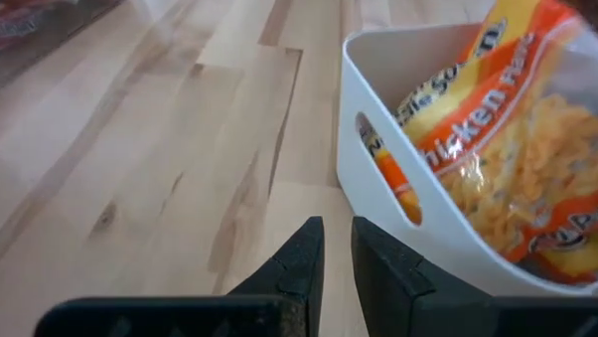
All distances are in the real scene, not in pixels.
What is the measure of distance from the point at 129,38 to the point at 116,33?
0.02m

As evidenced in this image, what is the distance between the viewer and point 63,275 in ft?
0.51

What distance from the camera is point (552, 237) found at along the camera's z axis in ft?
0.39

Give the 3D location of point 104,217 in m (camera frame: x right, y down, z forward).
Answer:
(-0.105, 0.026, 0.176)

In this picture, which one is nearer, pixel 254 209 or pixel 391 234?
pixel 391 234

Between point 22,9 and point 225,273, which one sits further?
point 22,9

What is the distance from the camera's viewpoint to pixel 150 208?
0.597 feet

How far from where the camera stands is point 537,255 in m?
0.13

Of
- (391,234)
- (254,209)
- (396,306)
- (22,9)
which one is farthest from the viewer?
(22,9)

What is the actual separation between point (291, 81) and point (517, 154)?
0.19 metres

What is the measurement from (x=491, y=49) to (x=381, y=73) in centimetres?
5.8

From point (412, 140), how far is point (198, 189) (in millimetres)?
124

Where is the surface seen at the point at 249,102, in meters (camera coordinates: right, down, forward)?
(-0.037, -0.050, 0.248)

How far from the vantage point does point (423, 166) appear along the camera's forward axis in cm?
10.7

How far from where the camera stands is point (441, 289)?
0.06 m

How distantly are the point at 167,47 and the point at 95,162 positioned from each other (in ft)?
0.45

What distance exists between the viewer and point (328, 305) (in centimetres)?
15.2

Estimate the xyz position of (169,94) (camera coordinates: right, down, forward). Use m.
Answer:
(-0.098, -0.056, 0.247)

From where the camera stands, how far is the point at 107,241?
0.549 feet

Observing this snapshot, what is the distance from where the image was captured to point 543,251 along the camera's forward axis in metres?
0.13

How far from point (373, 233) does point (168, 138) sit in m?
0.17

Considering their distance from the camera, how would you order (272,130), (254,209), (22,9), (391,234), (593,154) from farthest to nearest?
(22,9)
(272,130)
(254,209)
(391,234)
(593,154)

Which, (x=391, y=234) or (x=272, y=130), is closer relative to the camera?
(x=391, y=234)
